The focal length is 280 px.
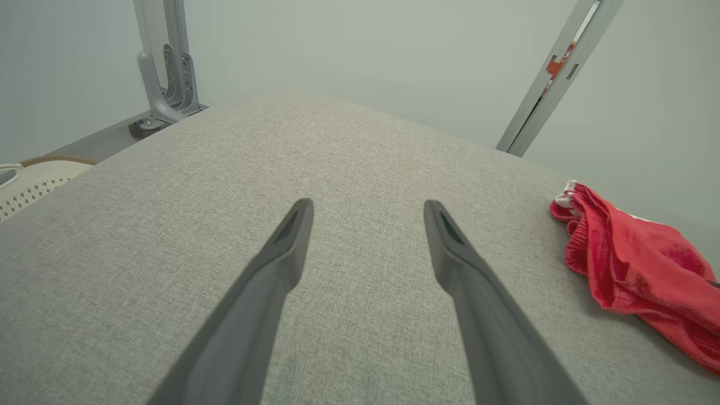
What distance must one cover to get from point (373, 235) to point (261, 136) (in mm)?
187

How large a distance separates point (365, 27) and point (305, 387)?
0.73 metres

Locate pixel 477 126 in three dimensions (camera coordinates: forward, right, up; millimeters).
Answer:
(716, 310, 174)

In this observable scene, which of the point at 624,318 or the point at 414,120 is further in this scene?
the point at 414,120

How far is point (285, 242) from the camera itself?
0.270ft

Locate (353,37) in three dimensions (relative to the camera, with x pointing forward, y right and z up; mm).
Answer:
(685, -15, 389)

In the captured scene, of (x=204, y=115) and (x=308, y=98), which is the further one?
(x=308, y=98)

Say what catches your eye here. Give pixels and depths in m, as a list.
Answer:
- garment [635,264]: 0.197 m

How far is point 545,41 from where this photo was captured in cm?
57.9

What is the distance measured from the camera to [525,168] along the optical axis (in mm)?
397

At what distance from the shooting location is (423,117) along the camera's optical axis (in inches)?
29.30

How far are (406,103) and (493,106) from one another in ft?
0.71

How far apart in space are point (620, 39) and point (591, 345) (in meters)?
0.66

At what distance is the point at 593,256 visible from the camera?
0.22 metres

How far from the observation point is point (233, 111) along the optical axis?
0.38 m

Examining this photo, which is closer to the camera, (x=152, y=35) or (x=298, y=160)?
(x=298, y=160)

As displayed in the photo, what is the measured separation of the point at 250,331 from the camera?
60 millimetres

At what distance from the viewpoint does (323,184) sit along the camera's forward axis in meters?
0.27
